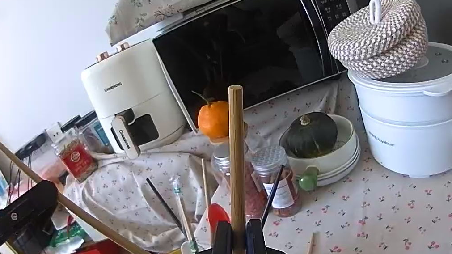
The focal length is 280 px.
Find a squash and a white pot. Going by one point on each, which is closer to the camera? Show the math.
Squash: pixel (311, 137), depth ≈ 48.5 cm
White pot: pixel (420, 124), depth ≈ 34.6 cm
Comparison: 34.6 < 48.5
Closer to the camera: white pot
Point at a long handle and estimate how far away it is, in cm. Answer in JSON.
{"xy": [237, 155], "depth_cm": 12.1}
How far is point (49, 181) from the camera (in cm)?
16.1
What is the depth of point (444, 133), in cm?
33.7
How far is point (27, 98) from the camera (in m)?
0.872
